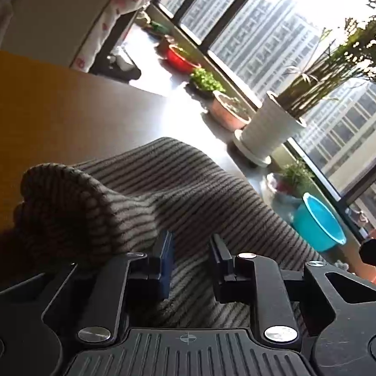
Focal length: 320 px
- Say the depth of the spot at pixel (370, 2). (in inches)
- Looks like 61.9 inches.
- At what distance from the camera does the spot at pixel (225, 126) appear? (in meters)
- Depth: 2.205 meters.
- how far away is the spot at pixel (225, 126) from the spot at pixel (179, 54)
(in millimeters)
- Roughly 871 millimeters.
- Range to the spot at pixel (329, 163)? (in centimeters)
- It's 200.4 centimeters away.
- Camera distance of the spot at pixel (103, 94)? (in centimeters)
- 34.3 centimeters from the camera.
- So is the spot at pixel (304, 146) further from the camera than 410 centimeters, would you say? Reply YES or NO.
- NO.
